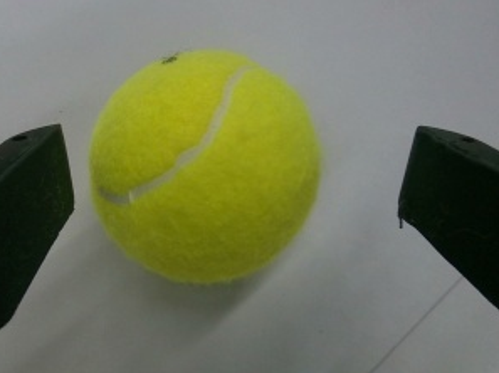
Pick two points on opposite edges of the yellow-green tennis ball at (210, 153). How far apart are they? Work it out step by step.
Real span ≈ 5.6 cm
Edges: (142, 263), (263, 69)
Span in pixels = √((263 − 142)² + (263 − 69)²) = 229 px
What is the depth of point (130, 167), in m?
0.080
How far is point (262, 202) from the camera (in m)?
0.081
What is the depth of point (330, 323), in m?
0.126
